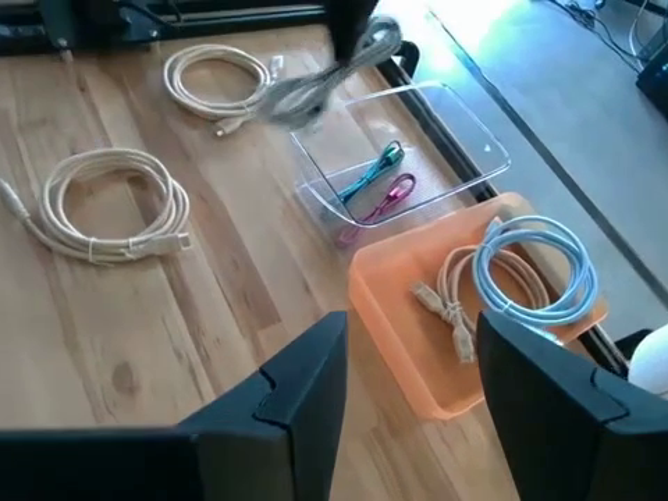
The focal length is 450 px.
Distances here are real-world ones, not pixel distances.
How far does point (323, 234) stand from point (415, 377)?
0.698 ft

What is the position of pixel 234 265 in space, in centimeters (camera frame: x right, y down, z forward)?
(-10.8, 1.6, 51.1)

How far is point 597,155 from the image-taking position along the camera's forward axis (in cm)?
212.0

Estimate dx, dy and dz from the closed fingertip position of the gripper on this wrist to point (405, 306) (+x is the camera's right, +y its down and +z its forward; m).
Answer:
(0.064, 0.047, 0.413)

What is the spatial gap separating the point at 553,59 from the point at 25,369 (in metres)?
2.851

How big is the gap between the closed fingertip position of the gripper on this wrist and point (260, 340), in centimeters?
38.5

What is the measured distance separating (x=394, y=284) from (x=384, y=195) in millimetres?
131

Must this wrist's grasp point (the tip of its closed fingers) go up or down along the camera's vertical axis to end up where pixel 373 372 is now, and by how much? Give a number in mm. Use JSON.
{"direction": "down", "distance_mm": 111}

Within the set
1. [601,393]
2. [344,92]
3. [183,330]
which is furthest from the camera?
[344,92]

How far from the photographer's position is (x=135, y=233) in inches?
20.04

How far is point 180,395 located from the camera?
43.3 centimetres

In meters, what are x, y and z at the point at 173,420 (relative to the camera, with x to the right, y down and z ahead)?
(-0.144, 0.155, 0.422)

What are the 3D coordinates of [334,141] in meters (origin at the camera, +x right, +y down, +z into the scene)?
(0.003, -0.154, 0.638)

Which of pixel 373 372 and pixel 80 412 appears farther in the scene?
pixel 373 372

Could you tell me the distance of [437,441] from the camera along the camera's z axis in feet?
1.485

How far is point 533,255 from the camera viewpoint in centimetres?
56.2

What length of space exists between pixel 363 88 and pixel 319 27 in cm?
15.2

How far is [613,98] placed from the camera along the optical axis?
2.400 metres

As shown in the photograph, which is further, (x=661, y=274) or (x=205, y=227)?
(x=661, y=274)

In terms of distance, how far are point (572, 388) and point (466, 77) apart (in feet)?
8.040

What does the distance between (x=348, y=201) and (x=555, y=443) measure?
52.2 centimetres

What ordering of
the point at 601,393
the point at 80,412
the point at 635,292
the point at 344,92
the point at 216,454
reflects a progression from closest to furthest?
the point at 216,454 < the point at 601,393 < the point at 80,412 < the point at 344,92 < the point at 635,292

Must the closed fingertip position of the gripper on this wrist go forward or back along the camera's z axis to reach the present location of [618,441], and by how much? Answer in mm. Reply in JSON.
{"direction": "back", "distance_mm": 56}

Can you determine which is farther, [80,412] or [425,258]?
[425,258]

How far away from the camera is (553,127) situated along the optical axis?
2169 mm

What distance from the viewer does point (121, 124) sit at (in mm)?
581

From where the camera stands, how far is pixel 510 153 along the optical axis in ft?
6.586
